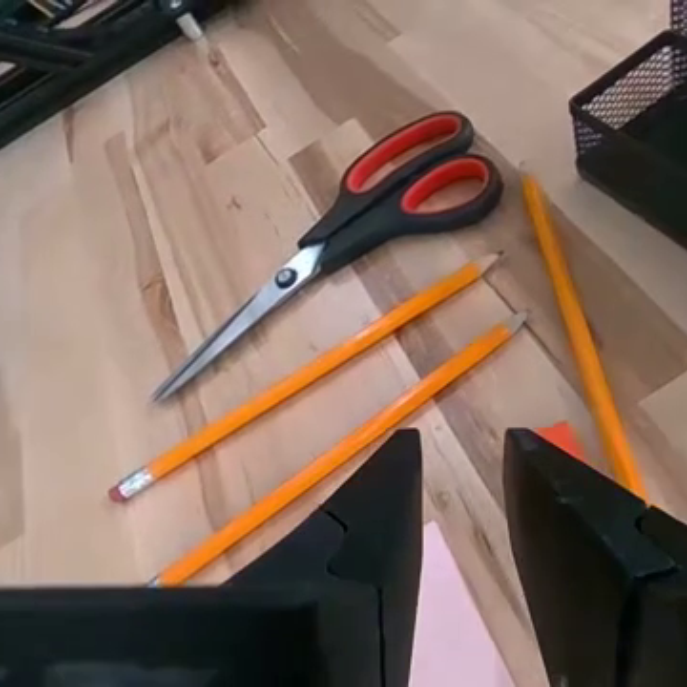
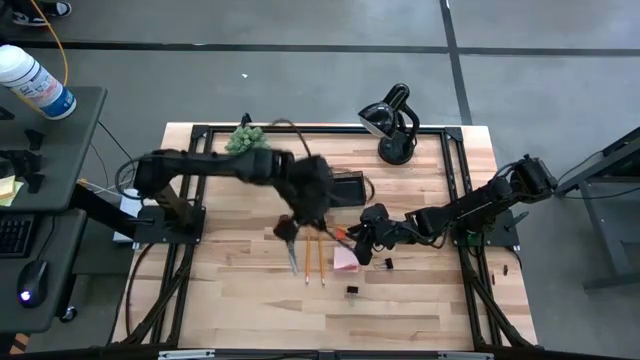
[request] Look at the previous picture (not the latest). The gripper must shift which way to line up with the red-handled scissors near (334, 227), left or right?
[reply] left
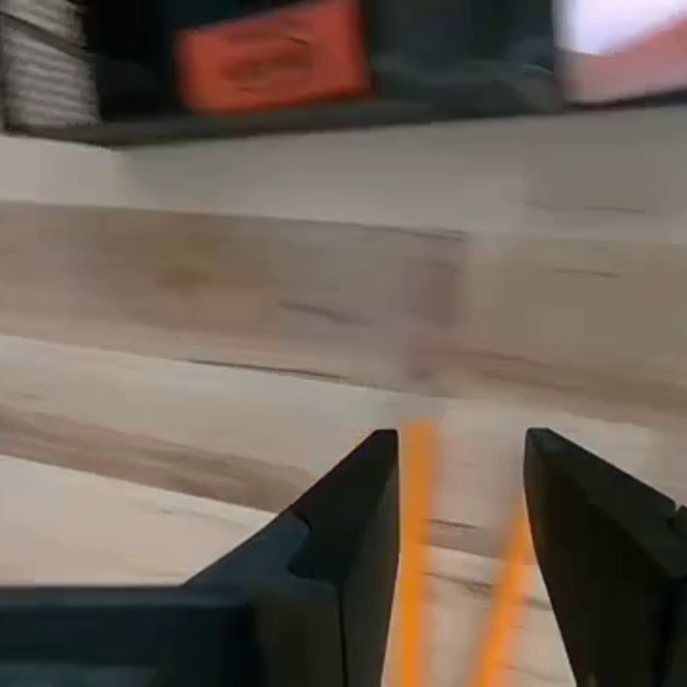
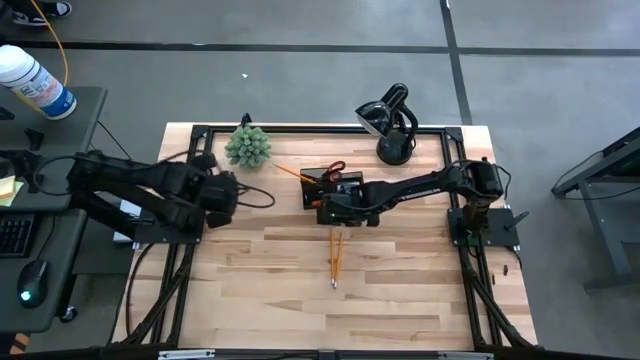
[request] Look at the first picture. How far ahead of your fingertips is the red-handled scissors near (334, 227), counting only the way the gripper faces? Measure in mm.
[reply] 194 millimeters
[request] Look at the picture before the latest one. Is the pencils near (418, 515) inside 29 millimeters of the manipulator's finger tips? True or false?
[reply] false
